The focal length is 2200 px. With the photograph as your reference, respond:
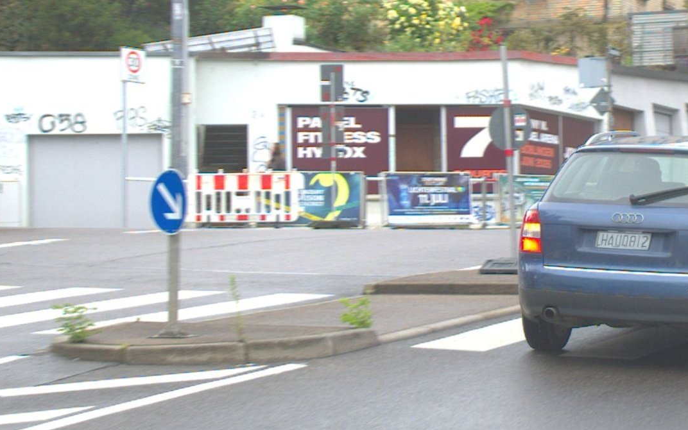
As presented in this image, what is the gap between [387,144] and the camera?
43839 mm

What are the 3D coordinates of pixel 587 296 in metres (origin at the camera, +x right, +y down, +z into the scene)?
(1.46, 0.49, 13.17)

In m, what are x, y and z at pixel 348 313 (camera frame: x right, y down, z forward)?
(0.04, 0.75, 16.79)

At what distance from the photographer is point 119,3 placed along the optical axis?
46.8 meters

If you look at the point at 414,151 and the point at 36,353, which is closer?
the point at 36,353

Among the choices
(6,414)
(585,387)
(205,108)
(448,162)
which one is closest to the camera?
(6,414)

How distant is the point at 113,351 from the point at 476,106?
30.9 metres

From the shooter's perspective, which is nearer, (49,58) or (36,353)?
(36,353)

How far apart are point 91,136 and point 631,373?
29.8 metres

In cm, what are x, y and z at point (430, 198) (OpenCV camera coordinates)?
(152, -28, 3842)

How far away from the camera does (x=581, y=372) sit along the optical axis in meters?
13.5

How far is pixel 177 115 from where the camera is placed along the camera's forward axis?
42.2 metres

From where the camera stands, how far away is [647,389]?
509 inches

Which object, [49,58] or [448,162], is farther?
[448,162]

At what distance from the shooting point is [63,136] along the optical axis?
42.4 metres

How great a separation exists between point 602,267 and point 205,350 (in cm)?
248

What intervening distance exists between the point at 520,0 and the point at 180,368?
56500mm

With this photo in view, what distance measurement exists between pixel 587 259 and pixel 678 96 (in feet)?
136

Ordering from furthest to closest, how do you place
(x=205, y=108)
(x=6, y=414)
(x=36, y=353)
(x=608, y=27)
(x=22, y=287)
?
(x=608, y=27) → (x=205, y=108) → (x=22, y=287) → (x=36, y=353) → (x=6, y=414)

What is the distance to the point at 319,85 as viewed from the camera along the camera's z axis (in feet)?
143

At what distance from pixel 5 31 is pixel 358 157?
28.1 ft

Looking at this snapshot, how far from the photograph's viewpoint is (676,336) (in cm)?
1313

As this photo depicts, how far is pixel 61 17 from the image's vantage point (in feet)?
151
